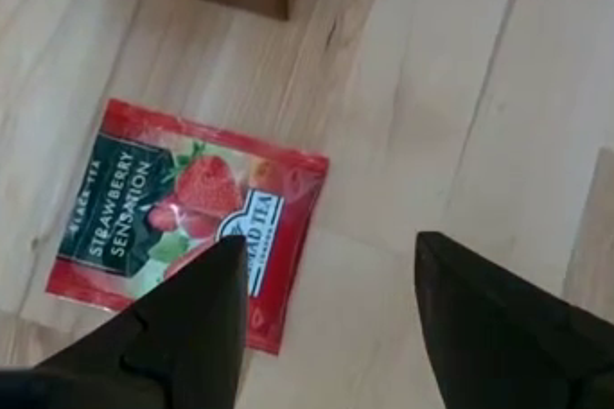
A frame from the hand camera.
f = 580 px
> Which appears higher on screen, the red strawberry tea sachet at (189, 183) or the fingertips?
the red strawberry tea sachet at (189, 183)
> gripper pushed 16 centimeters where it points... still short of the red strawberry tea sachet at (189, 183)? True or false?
false
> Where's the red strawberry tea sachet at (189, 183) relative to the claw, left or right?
left
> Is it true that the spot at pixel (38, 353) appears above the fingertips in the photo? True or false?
false
